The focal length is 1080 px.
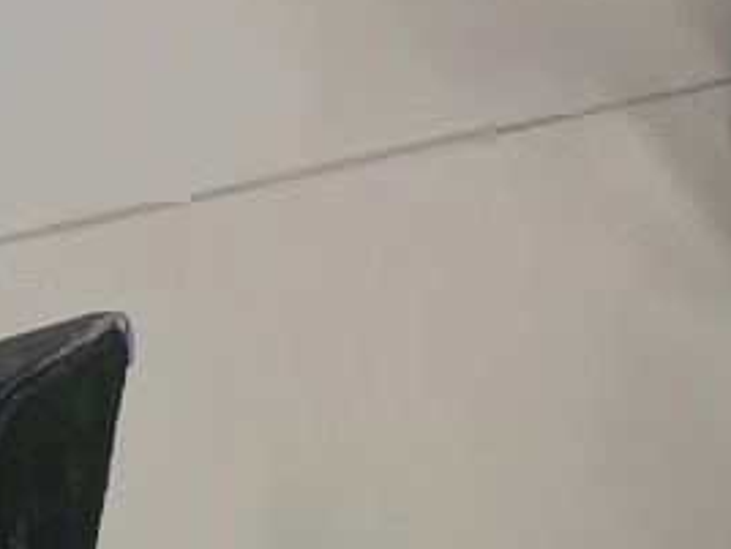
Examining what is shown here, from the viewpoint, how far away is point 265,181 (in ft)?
0.850

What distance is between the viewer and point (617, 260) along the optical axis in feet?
0.763

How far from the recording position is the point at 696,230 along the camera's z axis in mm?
237

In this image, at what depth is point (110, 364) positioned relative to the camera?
0.318ft

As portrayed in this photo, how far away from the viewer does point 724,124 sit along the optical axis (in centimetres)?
26.3

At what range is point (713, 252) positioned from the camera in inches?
9.14

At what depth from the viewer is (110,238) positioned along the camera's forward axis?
248mm

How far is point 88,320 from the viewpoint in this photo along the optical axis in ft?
0.324

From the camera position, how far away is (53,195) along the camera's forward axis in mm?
260
